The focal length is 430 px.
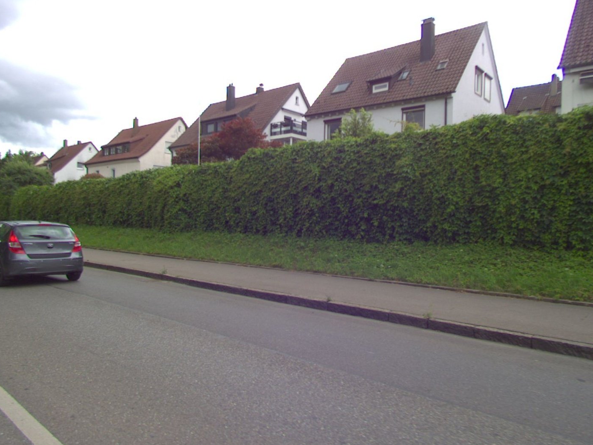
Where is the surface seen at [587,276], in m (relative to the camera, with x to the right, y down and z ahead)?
(5.36, 0.96, 7.82)

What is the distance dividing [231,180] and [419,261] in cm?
869

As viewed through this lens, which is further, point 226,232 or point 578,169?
point 226,232

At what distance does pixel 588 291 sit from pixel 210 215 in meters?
13.3

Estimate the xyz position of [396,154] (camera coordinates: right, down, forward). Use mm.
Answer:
(2738, -1800, 11598)

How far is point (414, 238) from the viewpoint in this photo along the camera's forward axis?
11445 millimetres

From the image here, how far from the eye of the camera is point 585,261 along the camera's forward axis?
27.5ft

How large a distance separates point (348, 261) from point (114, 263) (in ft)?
25.6

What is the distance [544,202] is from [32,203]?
112 ft

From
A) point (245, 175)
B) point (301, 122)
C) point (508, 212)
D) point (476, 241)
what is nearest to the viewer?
point (508, 212)

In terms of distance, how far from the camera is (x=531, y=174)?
31.2 ft

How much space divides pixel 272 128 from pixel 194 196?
16479mm

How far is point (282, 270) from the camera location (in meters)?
11.6

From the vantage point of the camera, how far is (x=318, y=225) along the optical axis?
1349cm

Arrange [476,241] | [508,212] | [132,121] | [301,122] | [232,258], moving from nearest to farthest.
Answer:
[508,212], [476,241], [232,258], [301,122], [132,121]

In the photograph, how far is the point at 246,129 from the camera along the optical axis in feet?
78.4

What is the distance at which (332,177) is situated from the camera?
1310 centimetres

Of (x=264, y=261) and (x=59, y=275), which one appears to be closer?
(x=59, y=275)

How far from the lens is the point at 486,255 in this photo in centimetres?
966

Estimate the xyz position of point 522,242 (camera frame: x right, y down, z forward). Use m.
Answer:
(5.16, 0.45, 9.69)

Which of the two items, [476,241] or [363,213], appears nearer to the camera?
[476,241]

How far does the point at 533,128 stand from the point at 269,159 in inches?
337

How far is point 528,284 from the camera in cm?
800
